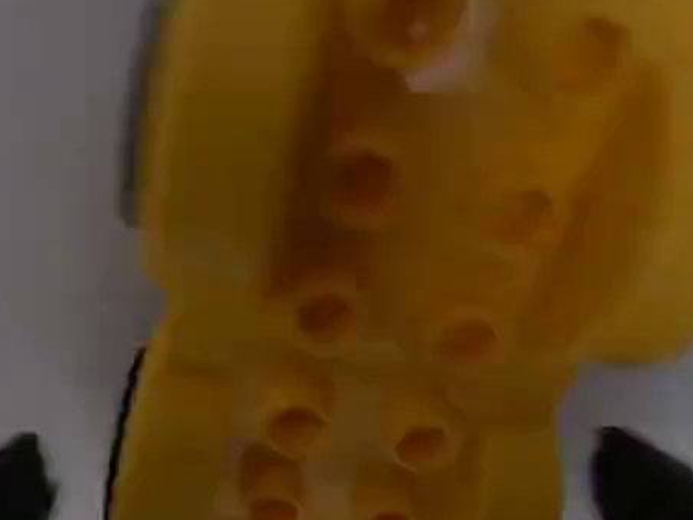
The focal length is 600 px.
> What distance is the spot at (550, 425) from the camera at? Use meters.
Maybe 0.081 meters.
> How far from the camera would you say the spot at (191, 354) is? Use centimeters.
7.3 centimeters, roughly.
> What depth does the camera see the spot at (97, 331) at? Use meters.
The spot at (97, 331) sits about 0.101 meters away.
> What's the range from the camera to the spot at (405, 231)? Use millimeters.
Somewhere near 66 millimeters.
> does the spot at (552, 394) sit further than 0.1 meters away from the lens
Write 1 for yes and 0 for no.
0
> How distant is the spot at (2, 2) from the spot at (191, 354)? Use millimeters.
Looks like 52 millimeters.
